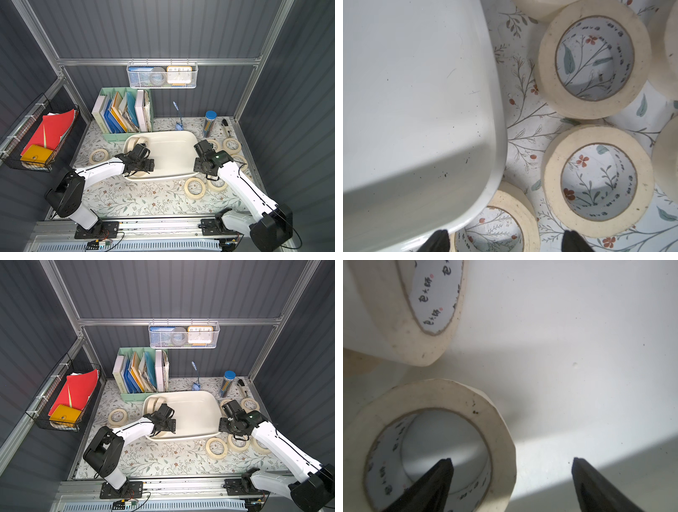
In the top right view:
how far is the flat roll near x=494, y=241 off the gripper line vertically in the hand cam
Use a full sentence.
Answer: In the wrist view, the vertical jog that puts the tool tip in line with the flat roll near x=494, y=241 is 13.8 cm down.
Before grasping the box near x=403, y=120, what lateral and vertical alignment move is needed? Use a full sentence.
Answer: Aiming the tool tip at the box near x=403, y=120 without moving forward requires 14.0 cm to the left and 0.2 cm up.
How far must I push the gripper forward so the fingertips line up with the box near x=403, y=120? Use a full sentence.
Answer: Only counting the approach direction, the box near x=403, y=120 is forward of the fingertip plane by 15.9 cm.
